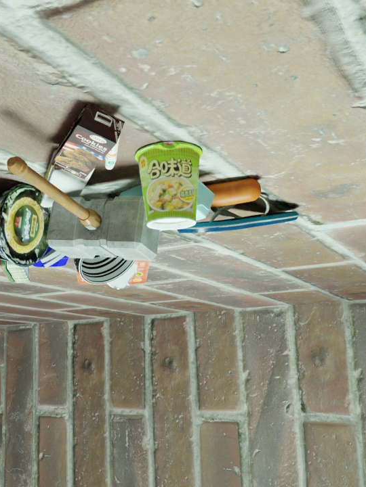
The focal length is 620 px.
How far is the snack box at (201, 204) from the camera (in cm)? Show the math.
Edge pixels: (120, 192), (205, 217)
Actual span across the view ≈ 14.7 cm
Span in pixels = √((205 - 120)² + (217 - 192)²) = 89 px
Depth = focal length · actual span / span in pixels = 620 · 14.7 / 89 = 102.4 cm
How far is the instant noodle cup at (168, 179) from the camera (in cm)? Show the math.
Edge pixels: (168, 141), (168, 230)
Actual span across the view ≈ 12.9 cm
Span in pixels = 230 - 141 = 89 px
Depth = focal length · actual span / span in pixels = 620 · 12.9 / 89 = 89.9 cm
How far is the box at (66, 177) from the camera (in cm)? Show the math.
Edge pixels: (79, 147), (49, 207)
Actual span across the view ≈ 10.7 cm
Span in pixels = √((79 - 49)² + (207 - 147)²) = 67 px
Depth = focal length · actual span / span in pixels = 620 · 10.7 / 67 = 99.0 cm
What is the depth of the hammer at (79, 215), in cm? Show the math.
Edge pixels: (7, 161), (155, 256)
Actual span across the view ≈ 25.1 cm
Span in pixels = √((155 - 7)² + (256 - 161)²) = 176 px
Depth = focal length · actual span / span in pixels = 620 · 25.1 / 176 = 88.4 cm
